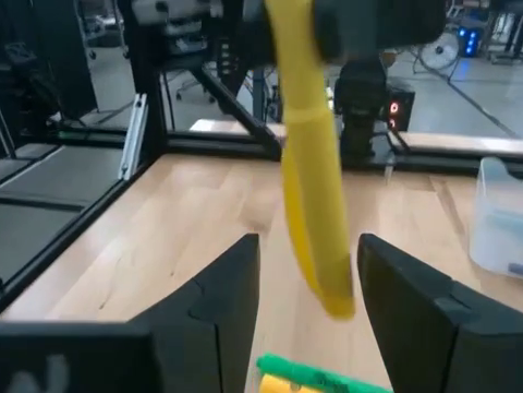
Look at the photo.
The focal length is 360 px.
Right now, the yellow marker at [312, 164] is 35 millimetres from the gripper tips.
